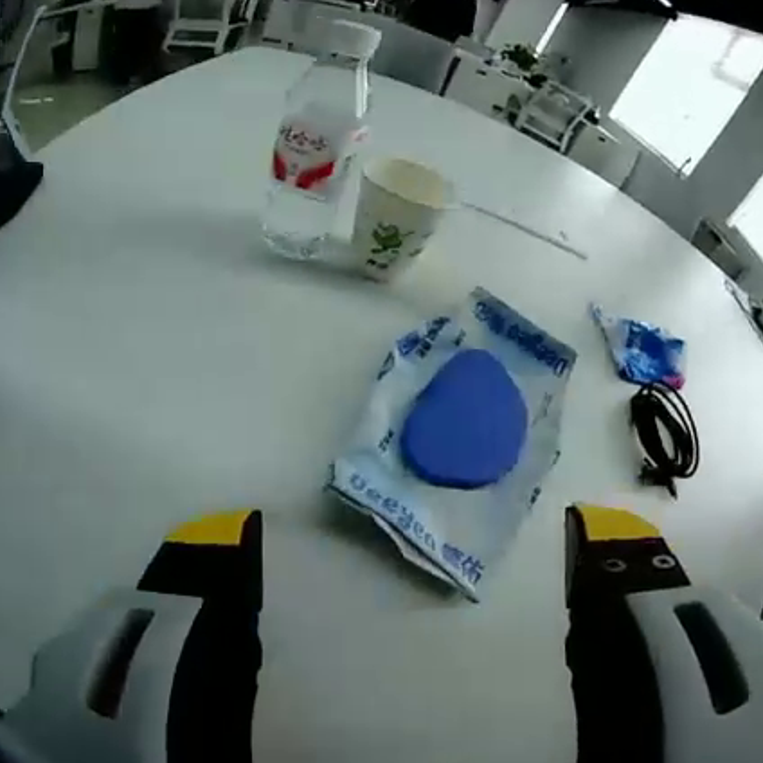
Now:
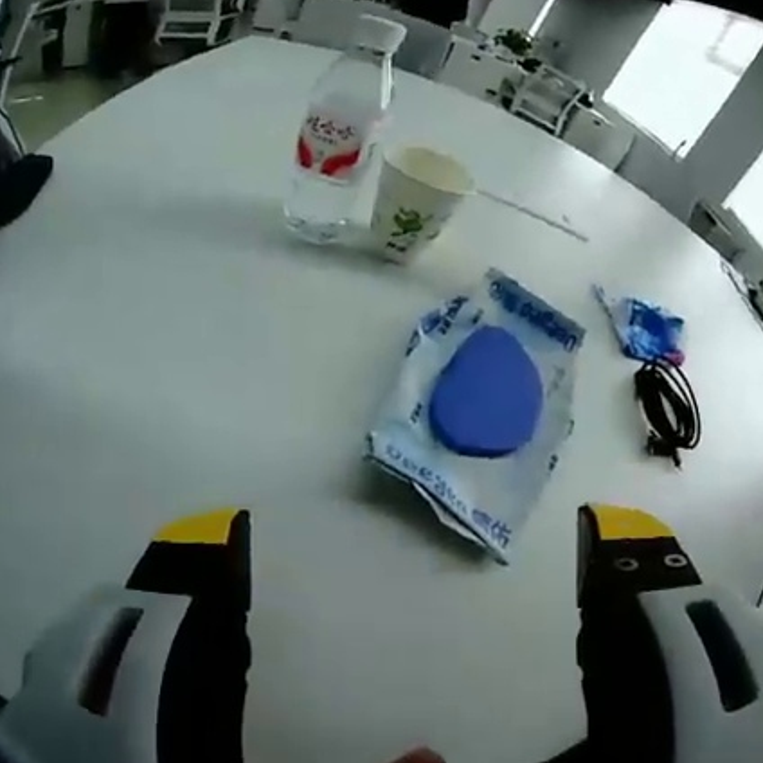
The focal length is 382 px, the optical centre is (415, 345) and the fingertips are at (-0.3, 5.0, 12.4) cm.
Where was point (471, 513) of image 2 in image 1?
[440, 548]
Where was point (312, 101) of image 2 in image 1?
[291, 111]
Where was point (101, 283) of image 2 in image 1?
[78, 294]
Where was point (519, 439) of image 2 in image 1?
[499, 470]
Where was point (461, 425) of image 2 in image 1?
[435, 454]
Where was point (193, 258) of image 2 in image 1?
[168, 271]
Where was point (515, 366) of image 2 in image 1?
[499, 391]
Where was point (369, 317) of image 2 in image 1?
[346, 337]
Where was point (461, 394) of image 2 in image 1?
[437, 421]
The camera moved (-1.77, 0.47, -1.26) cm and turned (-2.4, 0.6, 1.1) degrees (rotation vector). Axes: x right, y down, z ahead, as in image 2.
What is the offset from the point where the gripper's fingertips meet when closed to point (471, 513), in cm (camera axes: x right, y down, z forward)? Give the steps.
In image 1: (440, 548)
Lens distortion: large, but it mostly cancels out here
Without the rotation = (440, 548) rotated by (2.4, -0.6, -1.1) degrees = (439, 527)
Shift in x = 439 − 471 = -32 px
Pixels from centre = 439 − 415 = 24 px
Depth = (focal length × move right − pixels from centre × move ahead) ÷ shift = (382 × (-1.77) − 24 × (-1.26)) ÷ (-32) = (-676.14 − (-30.24)) ÷ (-32) = -645.9 ÷ (-32) = 20.2 cm
Right of the camera ≈ 3.2 cm
Down from the camera ≈ 9.6 cm
From the fingertips = (right, down, depth) − fingertips = (3.2, 9.6, 20.2) − (-0.3, 5.0, 12.4) = (3.5, 4.6, 7.8) cm
Would the fingertips close on that exact spot? no
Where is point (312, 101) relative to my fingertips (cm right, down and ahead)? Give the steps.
In image 1: (291, 111)
Lens distortion: too large to triangulate
Estimated depth ≈ 20.0 cm
Right of the camera ≈ -6.5 cm
Down from the camera ≈ -15.5 cm
From the fingertips = (right, down, depth) − fingertips = (-6.5, -15.5, 20.0) − (-0.3, 5.0, 12.4) = (-6.2, -20.5, 7.6) cm
Would the fingertips close on that exact spot? no
